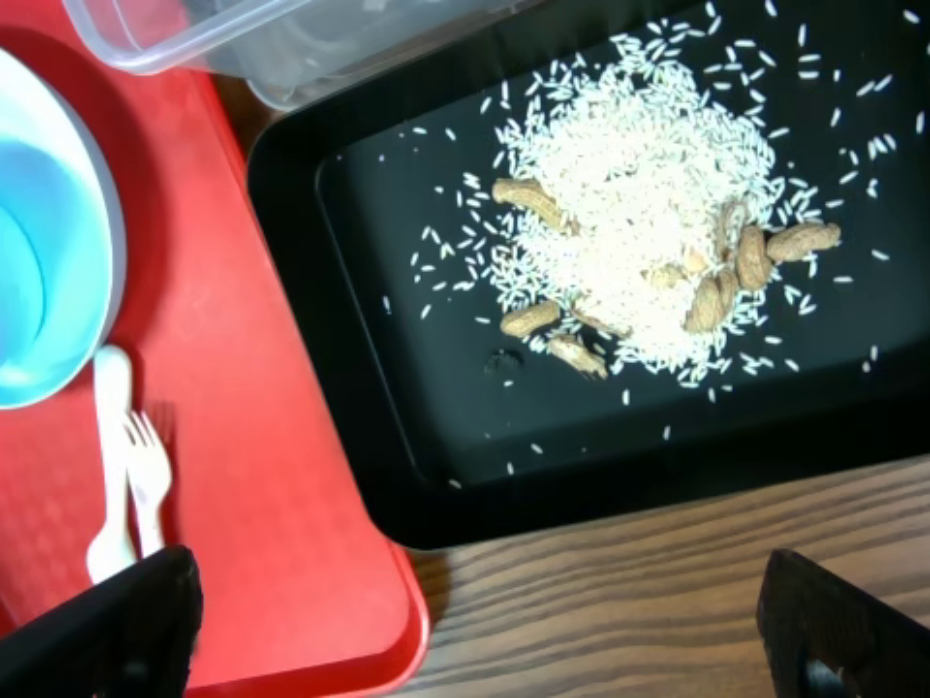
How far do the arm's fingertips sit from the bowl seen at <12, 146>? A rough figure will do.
Estimated at 34 centimeters.
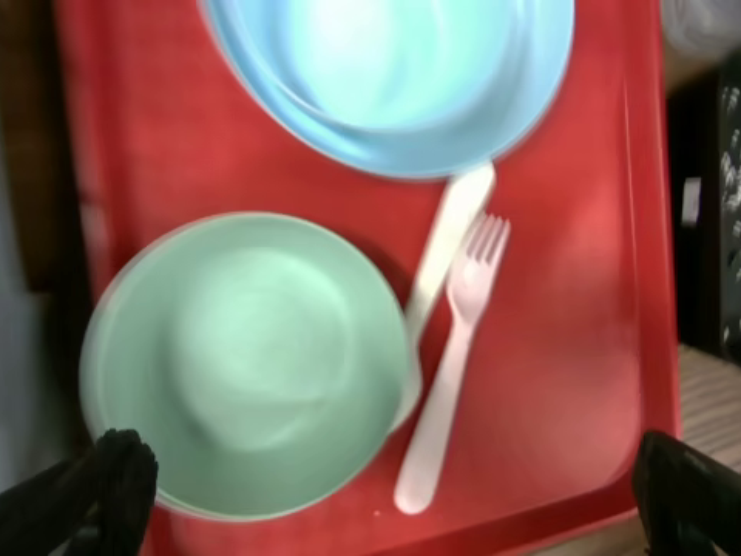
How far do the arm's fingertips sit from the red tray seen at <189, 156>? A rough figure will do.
Estimated at 18 centimeters.
